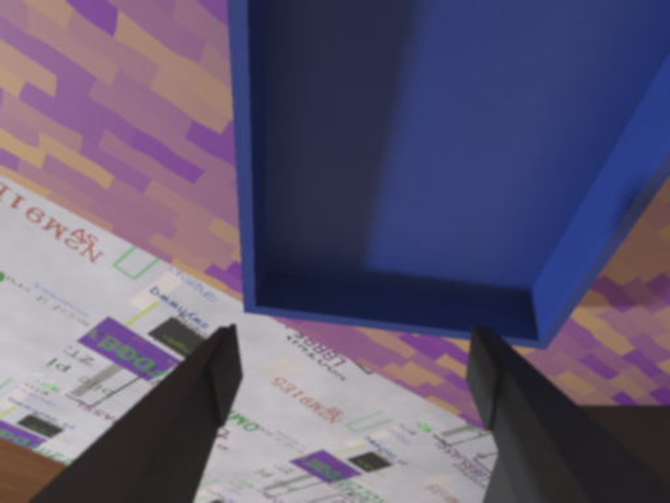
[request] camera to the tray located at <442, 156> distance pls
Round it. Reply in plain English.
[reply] It's 6 inches away.
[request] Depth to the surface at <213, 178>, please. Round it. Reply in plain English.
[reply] 6 inches.
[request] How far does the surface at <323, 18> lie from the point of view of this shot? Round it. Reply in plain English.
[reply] Its depth is about 5 inches.
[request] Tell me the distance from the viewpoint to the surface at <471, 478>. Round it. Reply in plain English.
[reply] Looks like 12 inches.
